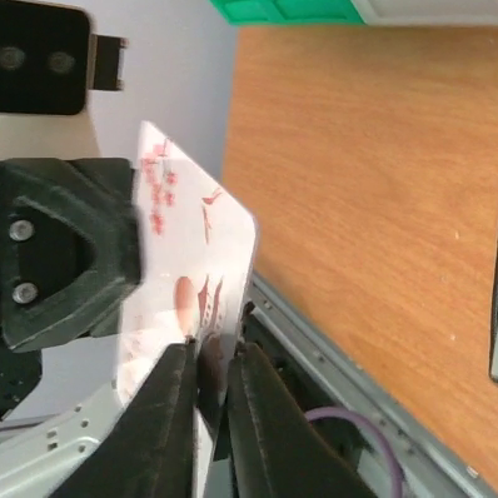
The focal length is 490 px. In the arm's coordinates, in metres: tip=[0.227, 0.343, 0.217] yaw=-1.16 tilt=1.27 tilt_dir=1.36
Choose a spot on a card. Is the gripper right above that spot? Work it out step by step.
Card: at (197, 232)
Where the gripper would land: (212, 368)
Error right in the picture ≈ -0.003 m
Error up in the picture ≈ 0.026 m
Picture right, in the arm's axes = (cos(yaw), sin(yaw)) = (cos(-1.16), sin(-1.16)) = (0.399, -0.917)
Picture up, in the arm's axes = (-sin(yaw), cos(yaw)) = (0.917, 0.399)
Move = error right · picture right + error up · picture up = -0.003 · (0.399, -0.917) + 0.026 · (0.917, 0.399) = (0.023, 0.013) m
Target = tip + move = (0.227, 0.343) + (0.023, 0.013) = (0.250, 0.356) m
Distance to move = √(0.023² + 0.013²) = 0.026 m
Lined up (within 0.02 m)? 0.026 ≥ 0.02, so no
